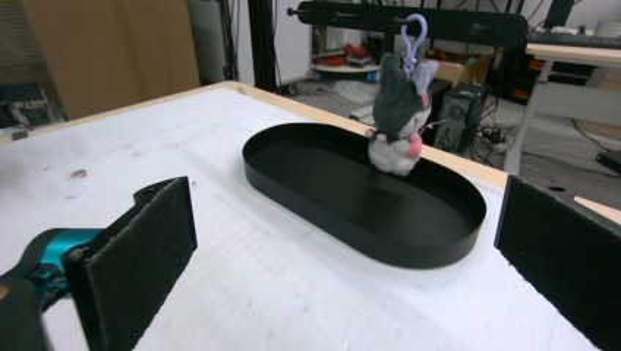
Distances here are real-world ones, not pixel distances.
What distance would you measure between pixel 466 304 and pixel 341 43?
3.359m

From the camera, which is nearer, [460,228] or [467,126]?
[460,228]

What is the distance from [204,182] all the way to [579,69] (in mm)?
2379

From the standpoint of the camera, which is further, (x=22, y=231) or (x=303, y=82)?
(x=303, y=82)

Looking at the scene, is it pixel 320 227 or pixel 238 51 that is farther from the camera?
pixel 238 51

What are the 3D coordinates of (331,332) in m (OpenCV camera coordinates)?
(0.016, 0.115, 0.230)

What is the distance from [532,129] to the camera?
207.2cm

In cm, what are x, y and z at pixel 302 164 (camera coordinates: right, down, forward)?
(-1.0, -1.4, 42.8)

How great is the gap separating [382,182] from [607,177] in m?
1.840

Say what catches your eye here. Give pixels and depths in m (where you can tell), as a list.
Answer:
- black oval tray [330, 212]
- black horizontal bar [410, 22]: 0.290 m
- small grey plush toy [396, 116]: 0.330 m

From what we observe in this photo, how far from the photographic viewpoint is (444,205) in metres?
0.357

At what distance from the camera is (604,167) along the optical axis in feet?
5.473

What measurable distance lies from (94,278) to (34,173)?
47.9 centimetres

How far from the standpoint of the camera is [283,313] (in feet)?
0.797

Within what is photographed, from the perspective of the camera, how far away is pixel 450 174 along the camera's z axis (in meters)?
0.364

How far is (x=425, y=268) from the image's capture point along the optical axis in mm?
279

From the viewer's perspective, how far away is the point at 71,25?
1509 millimetres

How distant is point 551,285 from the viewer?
0.241ft
